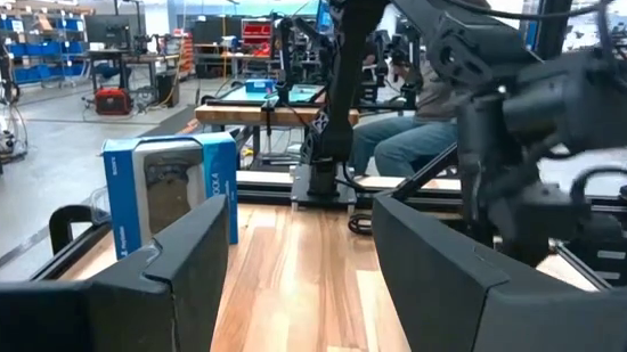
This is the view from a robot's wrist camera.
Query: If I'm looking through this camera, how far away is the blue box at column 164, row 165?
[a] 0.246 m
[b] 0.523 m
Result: [b] 0.523 m
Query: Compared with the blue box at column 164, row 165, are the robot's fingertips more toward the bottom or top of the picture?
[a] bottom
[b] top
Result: [a] bottom
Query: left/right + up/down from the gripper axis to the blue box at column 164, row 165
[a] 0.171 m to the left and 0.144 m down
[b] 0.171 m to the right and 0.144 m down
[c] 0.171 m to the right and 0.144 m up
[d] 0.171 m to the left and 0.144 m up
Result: [a] 0.171 m to the left and 0.144 m down
